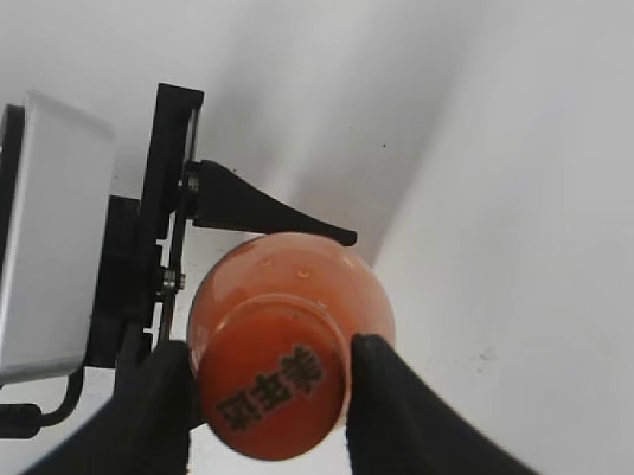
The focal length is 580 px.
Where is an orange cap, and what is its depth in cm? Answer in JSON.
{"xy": [270, 376], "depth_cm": 11.3}
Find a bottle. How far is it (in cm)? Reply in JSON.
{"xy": [279, 308], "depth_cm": 11.5}
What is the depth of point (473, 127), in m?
0.340
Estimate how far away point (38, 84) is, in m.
0.369
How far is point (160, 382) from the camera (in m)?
0.097
